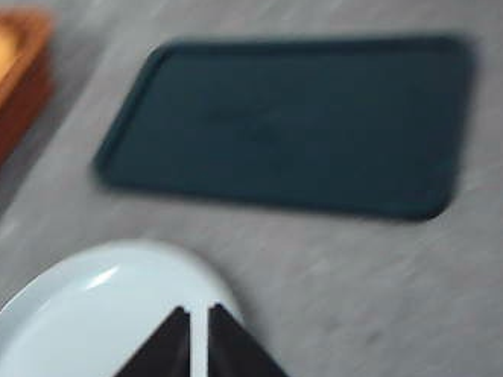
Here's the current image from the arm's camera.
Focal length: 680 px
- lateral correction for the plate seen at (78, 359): left
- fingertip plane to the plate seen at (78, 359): 25.3 cm
